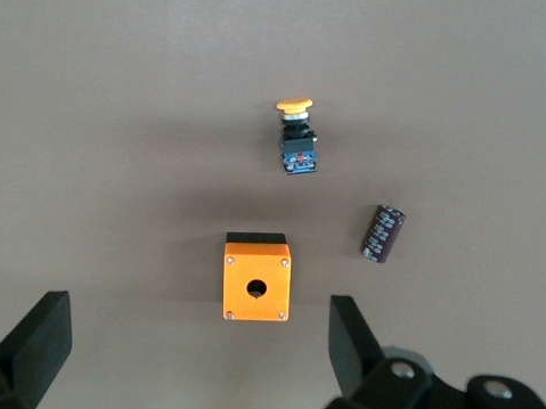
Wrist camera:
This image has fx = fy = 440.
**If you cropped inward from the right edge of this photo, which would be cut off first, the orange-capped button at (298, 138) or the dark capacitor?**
the dark capacitor

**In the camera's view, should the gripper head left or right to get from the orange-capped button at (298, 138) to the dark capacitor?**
right

